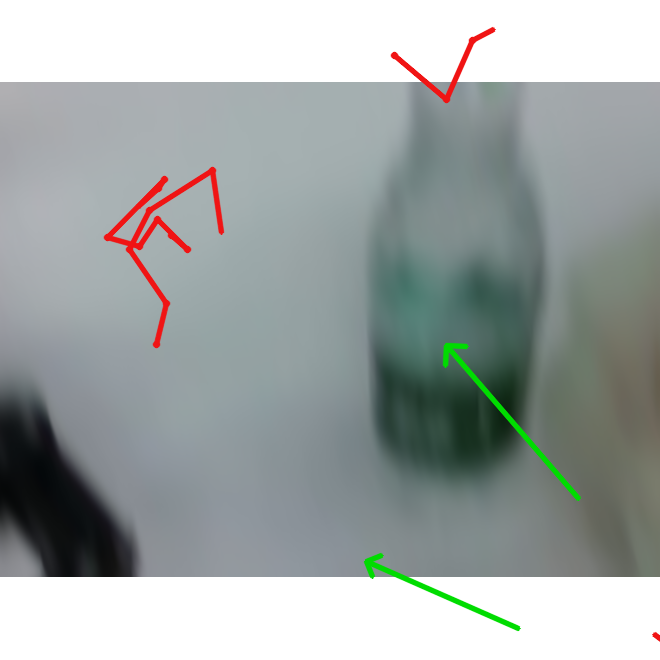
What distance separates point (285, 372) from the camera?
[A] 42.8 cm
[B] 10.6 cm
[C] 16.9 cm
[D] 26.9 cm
[A] 42.8 cm
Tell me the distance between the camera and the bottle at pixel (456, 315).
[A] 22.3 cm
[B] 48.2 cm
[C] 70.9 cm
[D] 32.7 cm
[D] 32.7 cm
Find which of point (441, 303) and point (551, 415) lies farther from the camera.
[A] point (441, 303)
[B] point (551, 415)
[B] point (551, 415)
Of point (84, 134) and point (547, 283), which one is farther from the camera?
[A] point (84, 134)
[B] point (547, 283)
[A] point (84, 134)
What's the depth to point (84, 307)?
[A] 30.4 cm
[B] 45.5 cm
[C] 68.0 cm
[B] 45.5 cm
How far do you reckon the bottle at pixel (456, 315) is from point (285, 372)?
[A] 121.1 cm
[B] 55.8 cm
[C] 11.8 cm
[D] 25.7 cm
[C] 11.8 cm
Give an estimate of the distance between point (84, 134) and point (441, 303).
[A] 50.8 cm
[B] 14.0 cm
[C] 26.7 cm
[C] 26.7 cm
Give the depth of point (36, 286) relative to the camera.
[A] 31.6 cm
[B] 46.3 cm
[B] 46.3 cm
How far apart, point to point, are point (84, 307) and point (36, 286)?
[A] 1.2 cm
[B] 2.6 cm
[B] 2.6 cm
